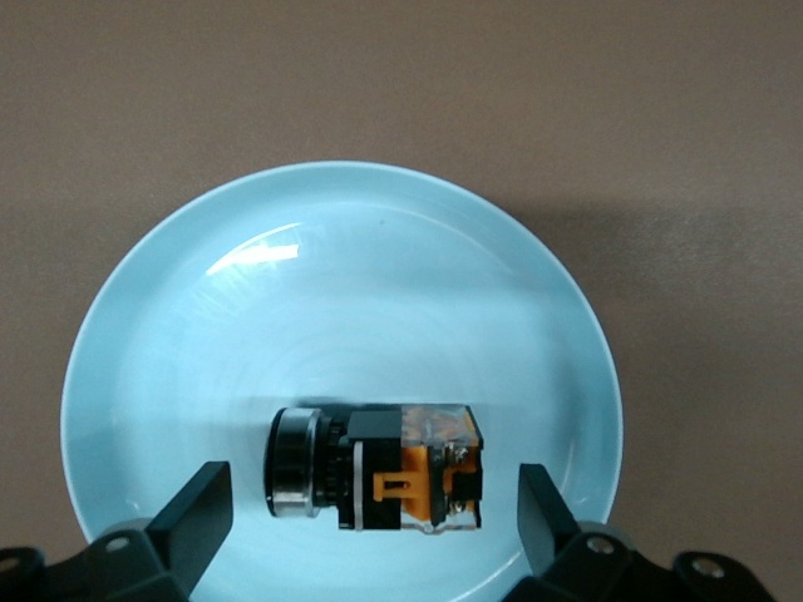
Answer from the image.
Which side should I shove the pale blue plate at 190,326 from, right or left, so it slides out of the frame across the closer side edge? Right.
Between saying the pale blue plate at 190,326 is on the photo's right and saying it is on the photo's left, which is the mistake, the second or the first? The first.
